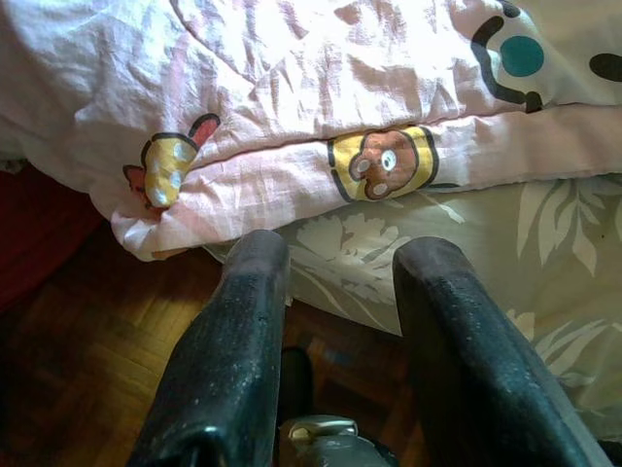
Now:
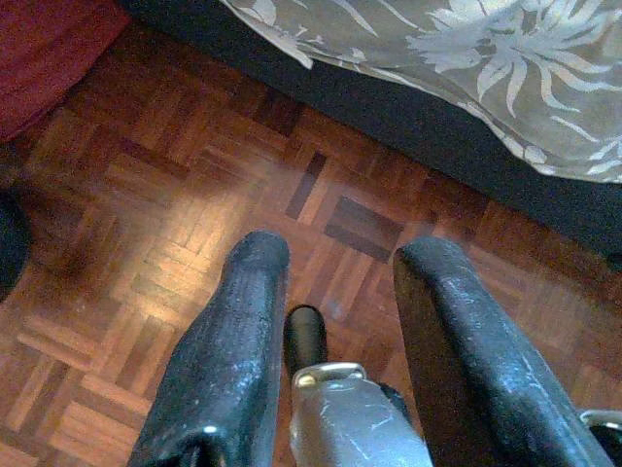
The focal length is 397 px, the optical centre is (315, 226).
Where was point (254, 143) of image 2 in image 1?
hidden
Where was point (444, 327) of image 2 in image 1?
on the gripper
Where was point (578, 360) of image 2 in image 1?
out of view
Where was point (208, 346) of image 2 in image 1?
on the gripper
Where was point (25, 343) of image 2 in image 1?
out of view
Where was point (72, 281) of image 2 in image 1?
out of view
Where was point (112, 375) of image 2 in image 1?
out of view
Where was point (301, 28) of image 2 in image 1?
hidden
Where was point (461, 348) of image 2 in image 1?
on the gripper
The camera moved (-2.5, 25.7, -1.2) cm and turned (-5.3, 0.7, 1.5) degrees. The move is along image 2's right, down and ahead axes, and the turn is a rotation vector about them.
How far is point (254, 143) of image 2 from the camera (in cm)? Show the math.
Same point in image 1: hidden, so can't triangulate
Depth by eye ~ 70.8 cm
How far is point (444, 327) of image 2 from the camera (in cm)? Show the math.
Same point in image 1: it moves with the camera, so can't triangulate
Depth by eye ~ 6.7 cm
